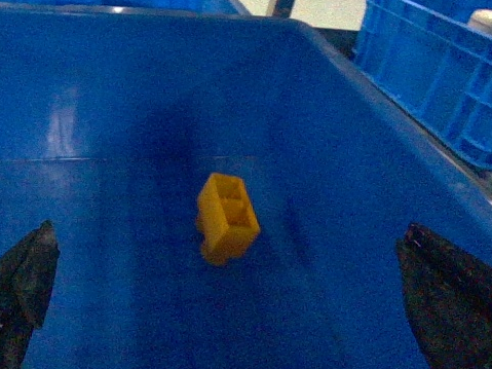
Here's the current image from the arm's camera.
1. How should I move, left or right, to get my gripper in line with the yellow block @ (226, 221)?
right
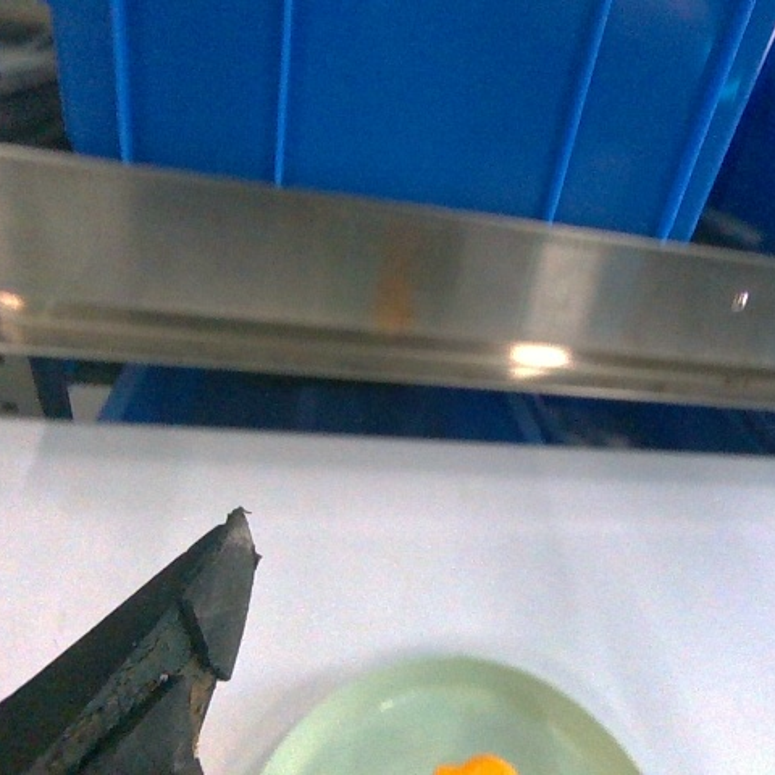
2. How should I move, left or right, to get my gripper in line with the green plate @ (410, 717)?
left
